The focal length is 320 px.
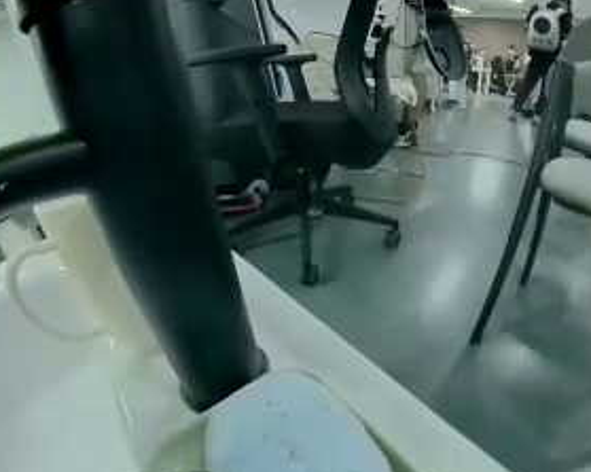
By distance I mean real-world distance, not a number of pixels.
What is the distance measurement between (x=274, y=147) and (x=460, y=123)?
105.71 inches

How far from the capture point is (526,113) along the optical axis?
10.739 ft

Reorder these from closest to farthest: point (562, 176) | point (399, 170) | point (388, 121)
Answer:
point (562, 176) < point (388, 121) < point (399, 170)

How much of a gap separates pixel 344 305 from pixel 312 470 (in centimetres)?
79.3

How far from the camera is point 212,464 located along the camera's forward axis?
0.083 m

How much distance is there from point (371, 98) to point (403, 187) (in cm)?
79.7

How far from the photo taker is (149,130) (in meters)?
0.081

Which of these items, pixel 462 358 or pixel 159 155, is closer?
pixel 159 155

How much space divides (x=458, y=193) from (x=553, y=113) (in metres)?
0.968

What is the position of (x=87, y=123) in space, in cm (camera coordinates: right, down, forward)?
(-5.3, -3.1, 7.7)

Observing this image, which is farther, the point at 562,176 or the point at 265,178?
the point at 265,178

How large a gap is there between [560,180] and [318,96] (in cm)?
103.7

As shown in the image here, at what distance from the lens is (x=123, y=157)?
81mm

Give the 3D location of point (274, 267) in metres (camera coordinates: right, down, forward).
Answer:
(-0.070, 0.102, 1.052)

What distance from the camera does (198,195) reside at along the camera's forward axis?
94mm

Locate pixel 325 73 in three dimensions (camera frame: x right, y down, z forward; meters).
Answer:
(0.113, -0.666, 1.295)

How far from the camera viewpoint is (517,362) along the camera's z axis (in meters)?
0.601

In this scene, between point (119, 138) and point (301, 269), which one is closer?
point (119, 138)

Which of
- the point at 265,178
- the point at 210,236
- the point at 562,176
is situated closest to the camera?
the point at 210,236

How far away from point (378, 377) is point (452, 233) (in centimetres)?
114.8

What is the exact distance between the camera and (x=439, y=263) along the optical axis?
971 millimetres

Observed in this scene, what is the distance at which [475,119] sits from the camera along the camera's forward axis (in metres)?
3.023

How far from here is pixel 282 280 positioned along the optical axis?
3.236 feet
